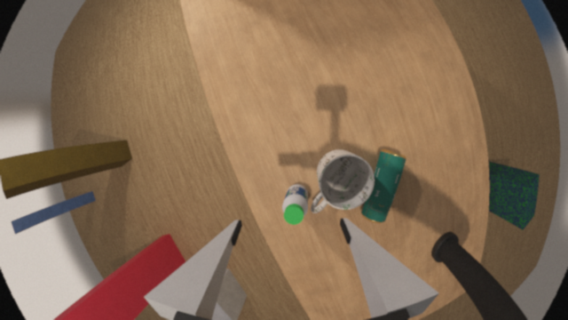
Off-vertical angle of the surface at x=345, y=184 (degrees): 90 deg
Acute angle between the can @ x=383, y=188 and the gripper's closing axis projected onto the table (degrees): 76 deg
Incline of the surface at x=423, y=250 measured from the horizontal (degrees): 0 deg
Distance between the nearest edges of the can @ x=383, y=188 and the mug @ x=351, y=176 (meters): 0.019m
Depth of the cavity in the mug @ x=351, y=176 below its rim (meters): 0.075m
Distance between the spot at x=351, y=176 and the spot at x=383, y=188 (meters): 0.070m
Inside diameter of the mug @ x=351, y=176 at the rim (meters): 0.083m
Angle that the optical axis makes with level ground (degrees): 79 deg
